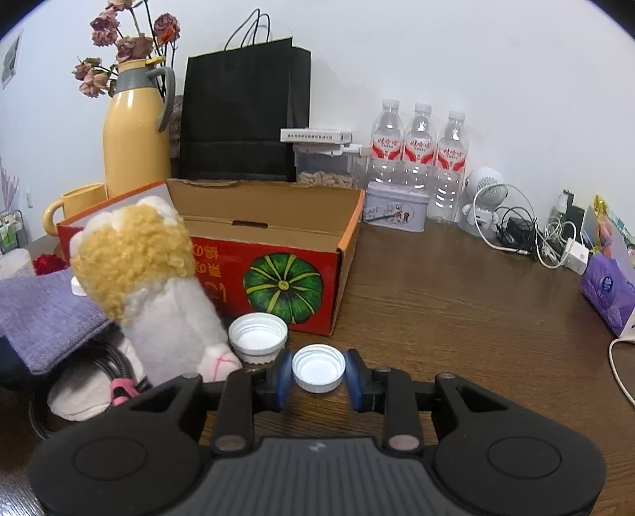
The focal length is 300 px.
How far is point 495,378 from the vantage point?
0.19 meters

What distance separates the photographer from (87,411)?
128 mm

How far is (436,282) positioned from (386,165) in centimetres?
29.2

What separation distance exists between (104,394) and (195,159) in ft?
1.74

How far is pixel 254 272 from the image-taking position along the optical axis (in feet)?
0.68

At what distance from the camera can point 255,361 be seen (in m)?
0.19

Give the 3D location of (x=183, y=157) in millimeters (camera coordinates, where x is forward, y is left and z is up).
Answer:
(540, 289, 275)

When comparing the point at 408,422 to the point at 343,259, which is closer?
the point at 408,422

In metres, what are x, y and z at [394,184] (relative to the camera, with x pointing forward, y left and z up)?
(0.510, -0.140, 0.188)

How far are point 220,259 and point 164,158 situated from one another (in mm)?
410

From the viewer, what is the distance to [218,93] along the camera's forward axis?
465 millimetres

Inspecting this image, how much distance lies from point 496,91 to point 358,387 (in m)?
0.63

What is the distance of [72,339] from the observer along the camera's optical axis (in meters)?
0.13

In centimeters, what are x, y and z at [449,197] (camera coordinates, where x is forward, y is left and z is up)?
(50.9, -25.0, 16.9)

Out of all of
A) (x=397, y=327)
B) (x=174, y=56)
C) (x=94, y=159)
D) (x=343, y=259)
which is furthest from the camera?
(x=94, y=159)

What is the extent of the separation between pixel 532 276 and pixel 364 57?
509 mm

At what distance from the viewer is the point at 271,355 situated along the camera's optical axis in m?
0.19

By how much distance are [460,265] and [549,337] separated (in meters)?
0.16

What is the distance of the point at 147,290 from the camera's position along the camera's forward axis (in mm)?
116

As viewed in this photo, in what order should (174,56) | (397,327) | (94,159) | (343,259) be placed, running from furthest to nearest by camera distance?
(94,159)
(174,56)
(397,327)
(343,259)

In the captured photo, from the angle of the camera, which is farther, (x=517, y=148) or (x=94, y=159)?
(x=94, y=159)

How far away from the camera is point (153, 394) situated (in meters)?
0.08

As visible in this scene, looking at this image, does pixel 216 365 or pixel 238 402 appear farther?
pixel 216 365
